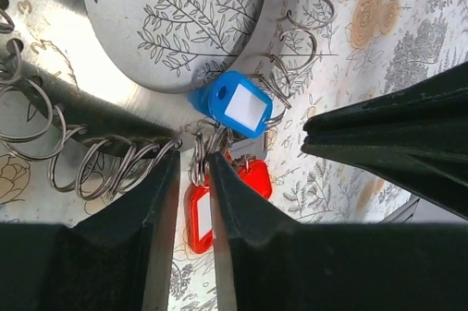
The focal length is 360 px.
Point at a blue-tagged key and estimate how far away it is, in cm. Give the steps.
Pixel: (232, 101)
Endpoints: (221, 122), (246, 77)
Size in the image = sqrt((246 - 221)**2 + (122 - 77)**2) = 51 px
Real size ~ 2.3 cm
Distance from the camera = focal length * real size / size in the image = 360 * 2.3 / 51 = 16.2 cm
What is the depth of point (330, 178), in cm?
29.9
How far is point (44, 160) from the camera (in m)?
0.12
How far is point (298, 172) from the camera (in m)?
0.25
